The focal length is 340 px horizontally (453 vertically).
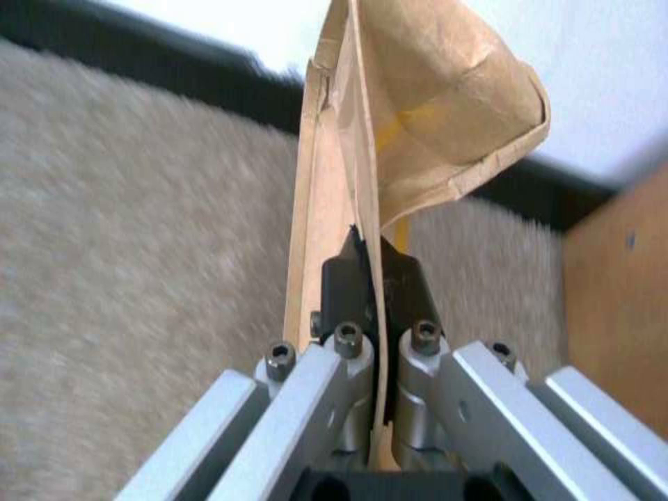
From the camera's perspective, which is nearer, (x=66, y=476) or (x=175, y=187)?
(x=66, y=476)

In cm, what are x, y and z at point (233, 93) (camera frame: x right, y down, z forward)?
(-7.9, -9.4, 25.8)

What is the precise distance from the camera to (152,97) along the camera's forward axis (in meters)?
0.275

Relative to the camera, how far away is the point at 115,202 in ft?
0.820

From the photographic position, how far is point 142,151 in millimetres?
263

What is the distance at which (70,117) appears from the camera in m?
0.262

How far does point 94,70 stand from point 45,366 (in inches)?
6.95

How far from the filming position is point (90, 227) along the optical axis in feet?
0.794

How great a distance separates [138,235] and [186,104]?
9.0 cm

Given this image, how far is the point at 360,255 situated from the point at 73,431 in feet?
0.676

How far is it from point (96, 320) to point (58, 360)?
27mm

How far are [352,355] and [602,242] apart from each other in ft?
0.840

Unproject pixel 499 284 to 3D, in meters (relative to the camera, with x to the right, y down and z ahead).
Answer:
(0.133, 0.017, 0.277)

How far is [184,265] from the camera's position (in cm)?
24.6

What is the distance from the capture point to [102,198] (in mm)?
249

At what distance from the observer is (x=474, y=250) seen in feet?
0.920

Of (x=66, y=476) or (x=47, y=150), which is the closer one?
(x=66, y=476)

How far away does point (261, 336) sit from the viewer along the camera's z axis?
0.791 ft

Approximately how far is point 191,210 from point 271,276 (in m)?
0.073

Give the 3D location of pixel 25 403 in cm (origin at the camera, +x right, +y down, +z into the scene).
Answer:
(-19.1, 6.8, 20.7)

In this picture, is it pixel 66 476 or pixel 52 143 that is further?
pixel 52 143
